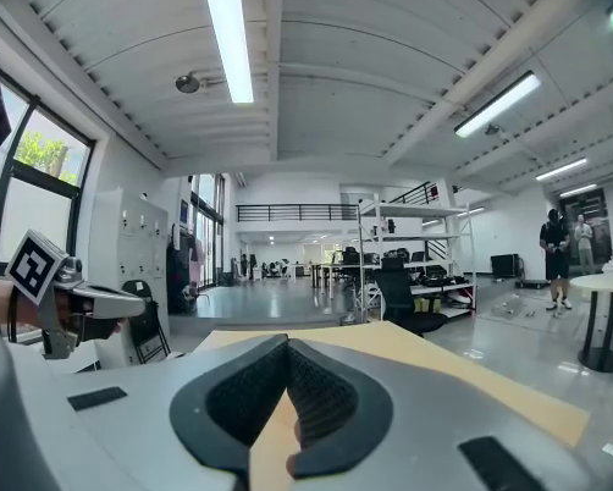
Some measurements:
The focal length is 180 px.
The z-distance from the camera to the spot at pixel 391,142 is 249 cm.
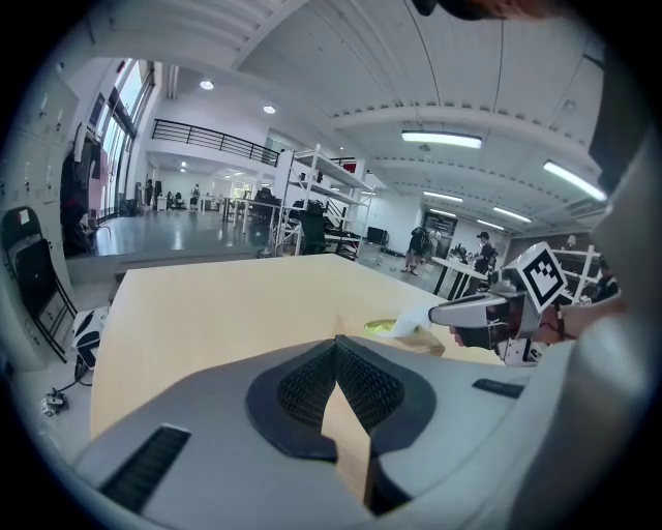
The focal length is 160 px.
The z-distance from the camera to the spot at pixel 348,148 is 297 cm.
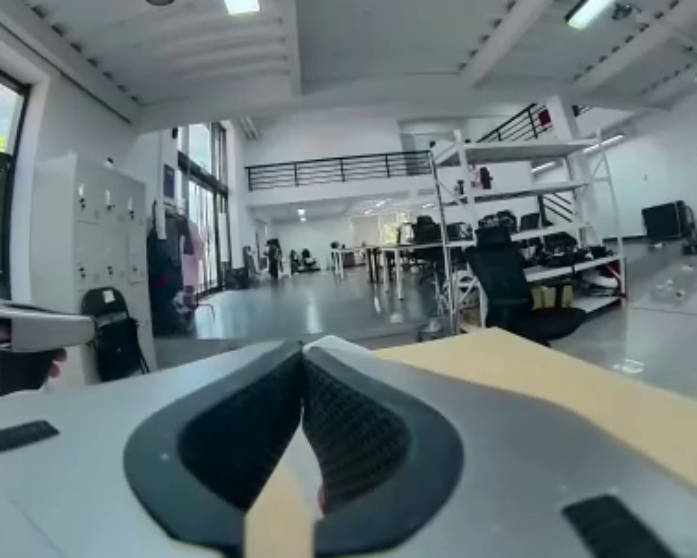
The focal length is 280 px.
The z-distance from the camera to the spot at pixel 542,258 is 277 cm.
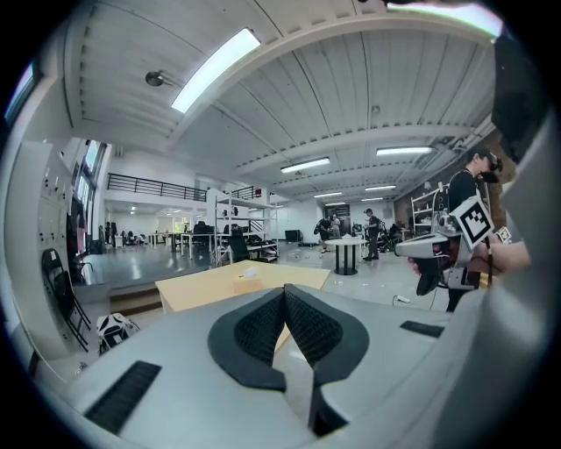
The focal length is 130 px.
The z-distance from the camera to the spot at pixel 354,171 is 370 cm.
